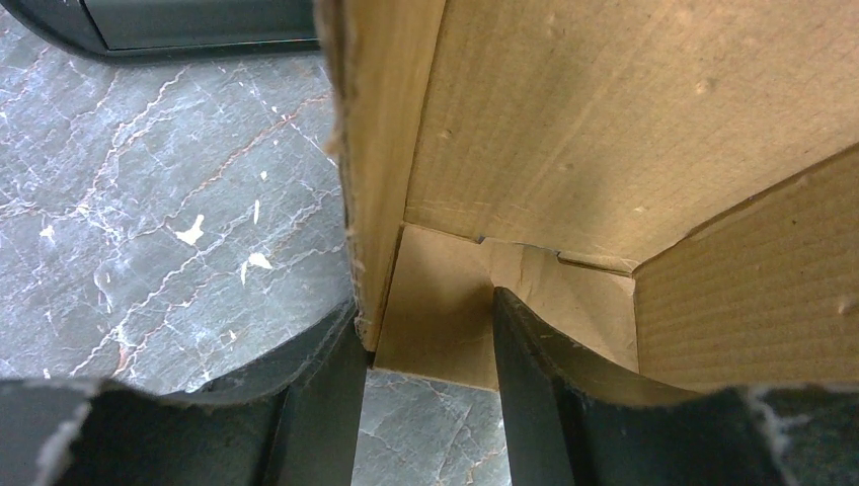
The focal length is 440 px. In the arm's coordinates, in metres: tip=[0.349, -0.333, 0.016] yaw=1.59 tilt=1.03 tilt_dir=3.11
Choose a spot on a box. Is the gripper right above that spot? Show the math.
Box: pixel (595, 149)
Spot straight below the gripper: (430, 299)
Error right in the image ≈ 0.033 m
Error up in the image ≈ 0.032 m
Image right, in the arm's axes = (cos(yaw), sin(yaw)) = (cos(1.59), sin(1.59)) = (-0.019, 1.000)
Image up, in the arm's axes = (-sin(yaw), cos(yaw)) = (-1.000, -0.019)
Move = error right * image right + error up * image up = 0.033 * (-0.019, 1.000) + 0.032 * (-1.000, -0.019) = (-0.033, 0.032) m
Goal = tip + move = (0.349, -0.333) + (-0.033, 0.032) = (0.316, -0.301) m
Length of the move = sqrt((-0.033)^2 + 0.032^2) = 0.046 m
Lined up (within 0.02 m)? 0.046 >= 0.02, so no
